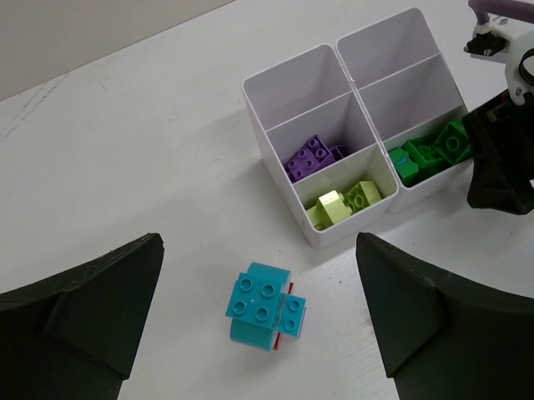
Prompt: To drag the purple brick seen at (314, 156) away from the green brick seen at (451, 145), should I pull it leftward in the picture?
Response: yes

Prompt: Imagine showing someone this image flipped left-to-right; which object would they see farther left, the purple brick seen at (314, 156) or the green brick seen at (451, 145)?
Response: the green brick

